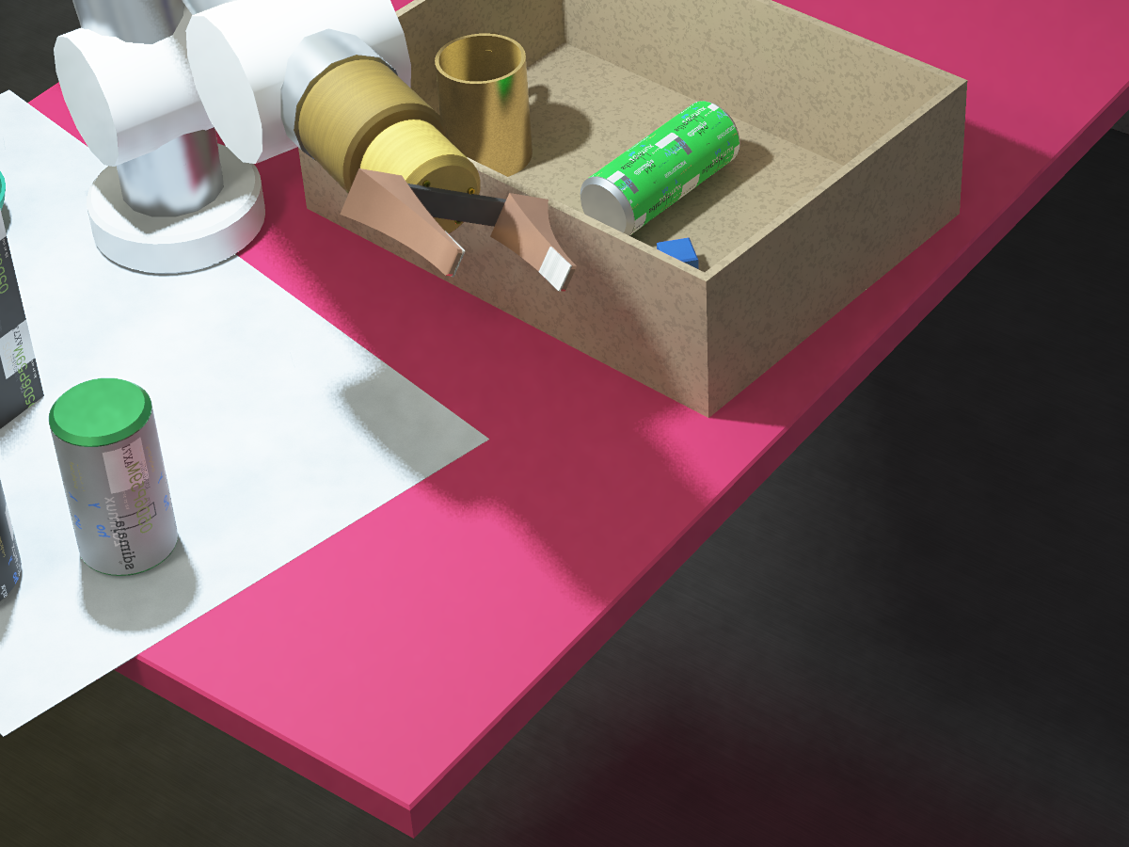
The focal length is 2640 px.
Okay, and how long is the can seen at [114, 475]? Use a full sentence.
In the real world, the longest dimension of the can seen at [114, 475] is about 0.4 feet.
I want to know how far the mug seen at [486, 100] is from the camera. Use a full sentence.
Seen from the camera, the mug seen at [486, 100] lies at a depth of 6.6 feet.
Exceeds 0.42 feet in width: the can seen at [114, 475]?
No.
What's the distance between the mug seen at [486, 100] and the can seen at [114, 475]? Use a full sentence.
The direct distance between the mug seen at [486, 100] and the can seen at [114, 475] works out to 1.6 feet.
